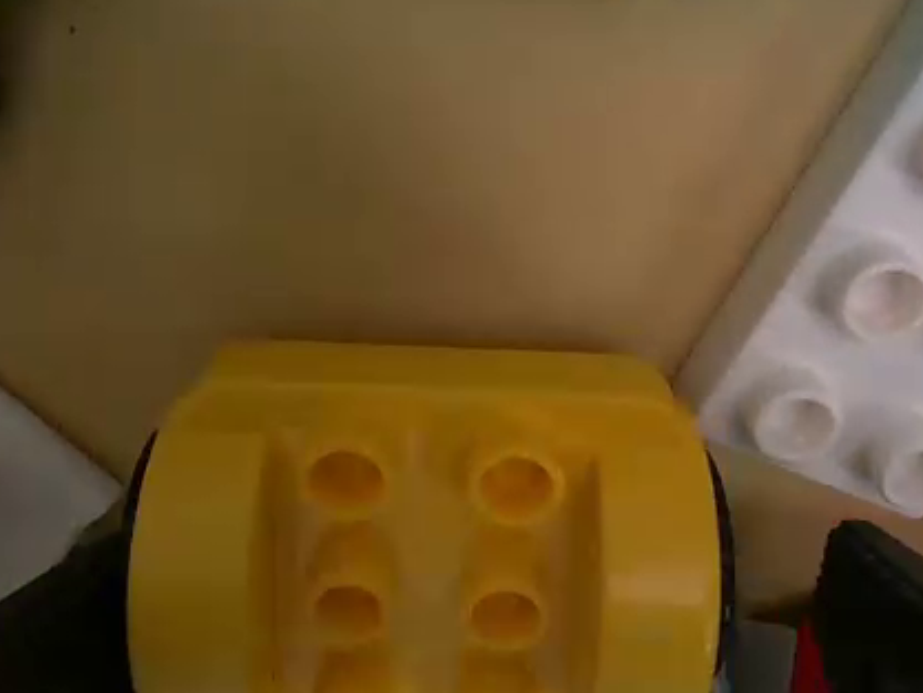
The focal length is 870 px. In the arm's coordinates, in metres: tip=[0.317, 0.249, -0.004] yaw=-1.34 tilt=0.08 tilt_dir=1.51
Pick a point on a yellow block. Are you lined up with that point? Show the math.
Yellow block: at (426, 454)
Where the gripper would land: (488, 576)
Offset right in the picture: about -0.005 m
Offset up in the picture: about 0.022 m
Picture right, in the arm's axes = (cos(yaw), sin(yaw)) = (cos(-1.34), sin(-1.34)) = (0.229, -0.973)
Picture up, in the arm's axes = (-sin(yaw), cos(yaw)) = (0.973, 0.229)
Move = offset right * picture right + offset up * picture up = -0.005 * (0.229, -0.973) + 0.022 * (0.973, 0.229) = (0.020, 0.010) m
Target = tip + move = (0.317, 0.249) + (0.020, 0.010) = (0.337, 0.259) m
Length of the move = sqrt(0.020^2 + 0.010^2) = 0.022 m
Lined up (within 0.02 m)? 0.022 >= 0.02, so no
